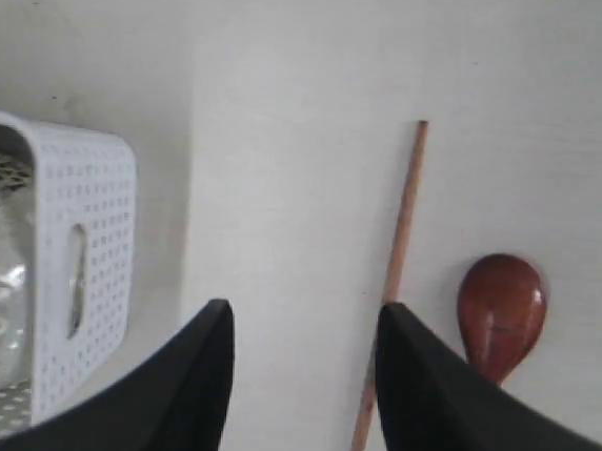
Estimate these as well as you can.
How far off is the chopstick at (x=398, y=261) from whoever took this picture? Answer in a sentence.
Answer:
The chopstick at (x=398, y=261) sits about 26 centimetres away.
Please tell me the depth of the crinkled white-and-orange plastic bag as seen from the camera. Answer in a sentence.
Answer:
I can't tell, because I don't see any crinkled white-and-orange plastic bag.
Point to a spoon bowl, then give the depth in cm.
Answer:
(x=502, y=316), 25 centimetres
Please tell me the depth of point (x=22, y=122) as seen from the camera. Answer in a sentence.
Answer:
That's 19 centimetres.
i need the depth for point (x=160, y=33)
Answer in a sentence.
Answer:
It's 26 centimetres away.
